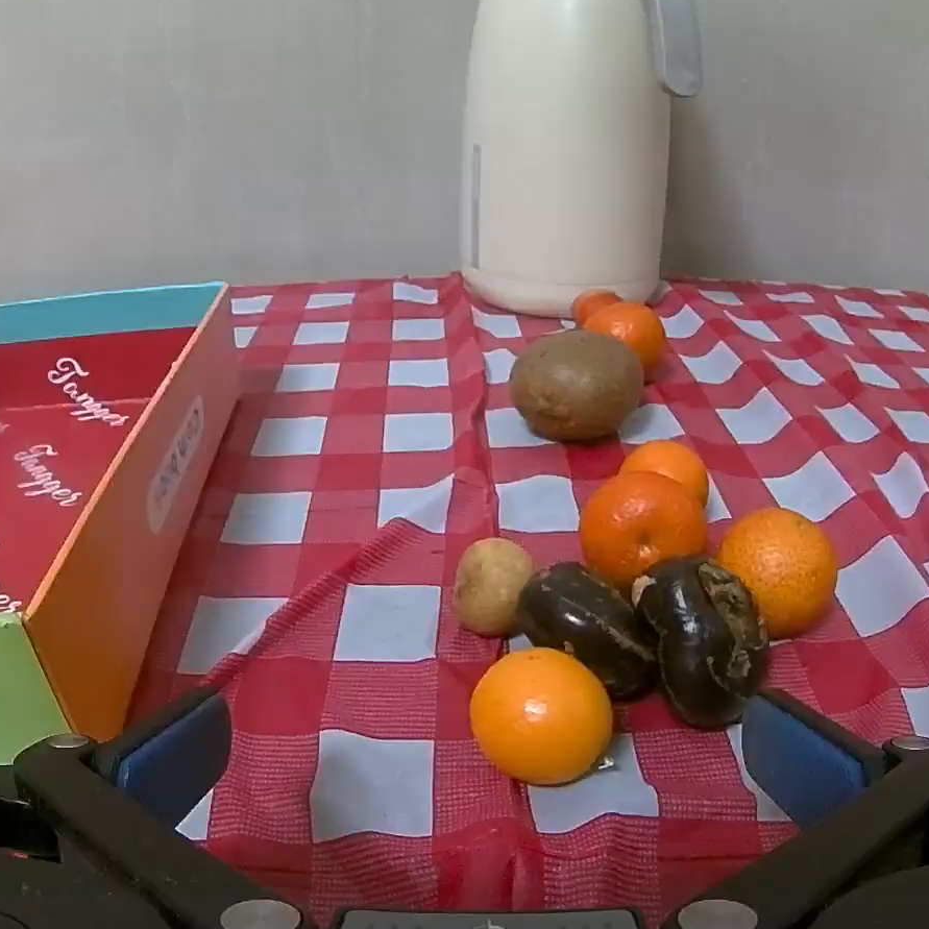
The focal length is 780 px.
true width of the kiwi near x=573, y=386 (millimeters):
56
lens-to-kiwi near x=573, y=386 distance (millimeters):
313
